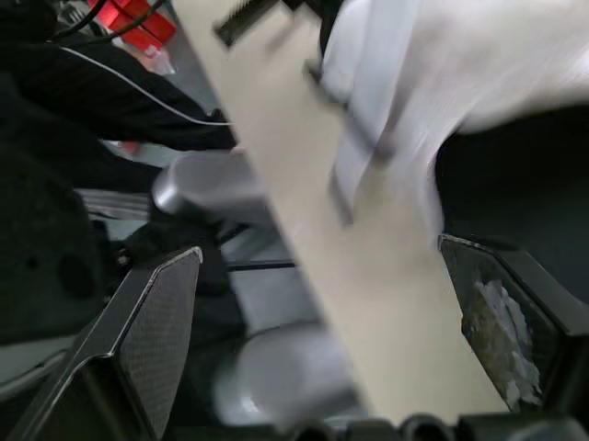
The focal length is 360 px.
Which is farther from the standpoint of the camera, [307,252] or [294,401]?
[294,401]

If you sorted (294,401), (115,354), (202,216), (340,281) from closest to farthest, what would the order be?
(115,354), (340,281), (294,401), (202,216)

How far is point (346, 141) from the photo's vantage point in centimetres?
15.6

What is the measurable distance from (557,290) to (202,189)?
1.165ft

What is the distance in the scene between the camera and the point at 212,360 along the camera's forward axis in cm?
31.3

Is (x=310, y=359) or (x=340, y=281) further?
(x=310, y=359)

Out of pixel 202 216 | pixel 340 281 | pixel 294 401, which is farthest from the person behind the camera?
pixel 202 216

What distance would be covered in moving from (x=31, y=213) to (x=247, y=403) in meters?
0.206

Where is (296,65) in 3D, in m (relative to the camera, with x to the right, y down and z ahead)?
(0.001, -0.101, 0.233)

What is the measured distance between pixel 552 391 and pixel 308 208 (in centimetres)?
15.3

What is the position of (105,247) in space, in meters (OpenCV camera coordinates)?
(-0.142, 0.020, 0.269)

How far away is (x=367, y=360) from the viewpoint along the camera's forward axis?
170 millimetres

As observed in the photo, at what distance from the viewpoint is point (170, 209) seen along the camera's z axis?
0.383 meters

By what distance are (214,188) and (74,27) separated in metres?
0.184

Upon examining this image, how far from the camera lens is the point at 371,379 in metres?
0.167

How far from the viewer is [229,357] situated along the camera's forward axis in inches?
12.36

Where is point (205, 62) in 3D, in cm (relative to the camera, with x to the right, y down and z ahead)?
(-6.9, -12.3, 27.6)

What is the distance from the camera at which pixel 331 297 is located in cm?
18.6

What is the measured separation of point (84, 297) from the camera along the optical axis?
0.212m

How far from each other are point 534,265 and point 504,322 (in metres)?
0.013

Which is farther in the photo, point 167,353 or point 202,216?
point 202,216

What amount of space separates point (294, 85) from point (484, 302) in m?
0.189

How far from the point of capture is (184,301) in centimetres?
9.2
